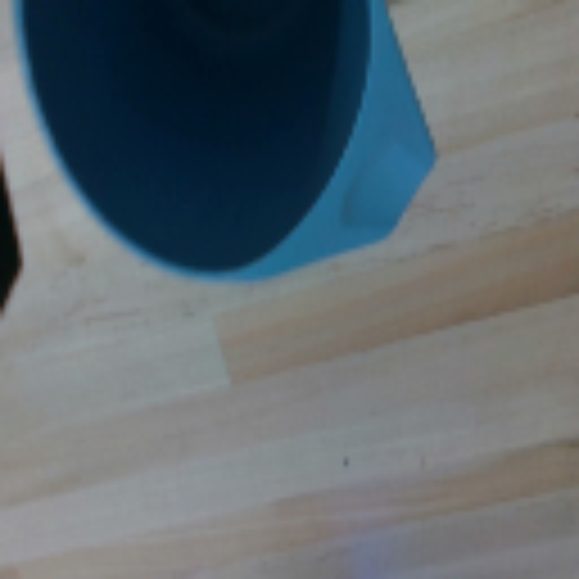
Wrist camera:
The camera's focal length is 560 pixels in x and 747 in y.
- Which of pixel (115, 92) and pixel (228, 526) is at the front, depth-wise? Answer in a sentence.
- Checking pixel (115, 92) against pixel (228, 526), the one with less depth is pixel (115, 92).
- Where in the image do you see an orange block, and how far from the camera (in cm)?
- I don't see an orange block.
